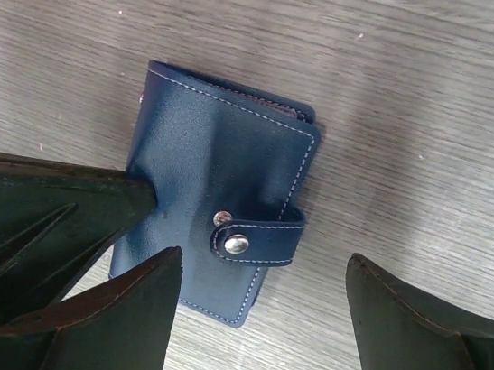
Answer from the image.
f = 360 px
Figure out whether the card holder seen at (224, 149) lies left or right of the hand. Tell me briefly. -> For the card holder, it's left.
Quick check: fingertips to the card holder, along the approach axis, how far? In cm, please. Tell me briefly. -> Close to 3.0 cm.
